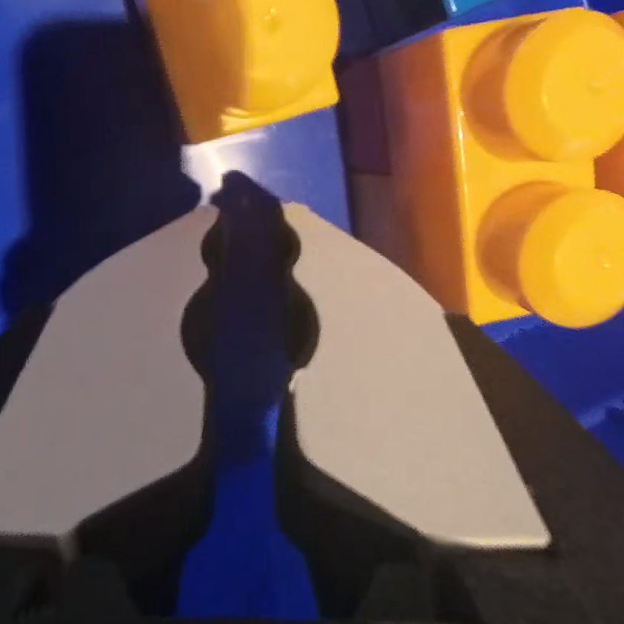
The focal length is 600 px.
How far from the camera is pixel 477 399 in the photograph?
0.276 ft

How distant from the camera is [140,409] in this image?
77mm

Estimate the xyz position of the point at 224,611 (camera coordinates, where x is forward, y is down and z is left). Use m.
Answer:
(0.174, 0.082, 0.026)

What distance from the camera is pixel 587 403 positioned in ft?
0.618

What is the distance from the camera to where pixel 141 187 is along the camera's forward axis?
18.4 cm

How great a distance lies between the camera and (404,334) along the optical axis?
9.4 cm

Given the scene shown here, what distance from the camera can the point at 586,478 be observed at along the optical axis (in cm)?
7.6

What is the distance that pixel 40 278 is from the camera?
185 millimetres

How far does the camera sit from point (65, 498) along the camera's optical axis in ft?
0.217

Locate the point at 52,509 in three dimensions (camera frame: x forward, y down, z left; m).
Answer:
(0.065, 0.021, 0.029)

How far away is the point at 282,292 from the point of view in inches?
8.11
